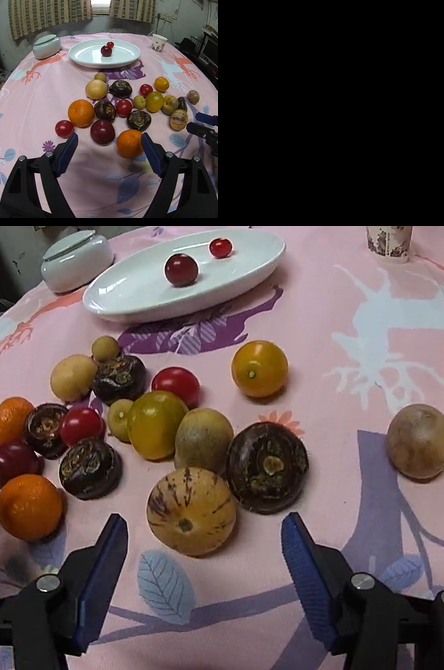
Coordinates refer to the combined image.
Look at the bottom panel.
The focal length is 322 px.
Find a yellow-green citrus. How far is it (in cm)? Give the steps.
Pixel: (156, 424)
Edge pixels: (143, 457), (165, 391)
Apparent size = √((165 − 143)² + (457 − 391)²) = 70 px
Physical size ≈ 4.2 cm
Distance = focal length × physical size ÷ apparent size = 322 × 4.2 ÷ 70 = 19.3 cm
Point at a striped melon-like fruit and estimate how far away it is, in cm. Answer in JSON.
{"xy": [192, 511], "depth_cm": 13.7}
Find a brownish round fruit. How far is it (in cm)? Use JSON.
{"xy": [420, 441], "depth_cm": 13.4}
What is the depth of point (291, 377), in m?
0.22
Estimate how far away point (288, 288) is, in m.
0.30
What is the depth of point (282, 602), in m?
0.13
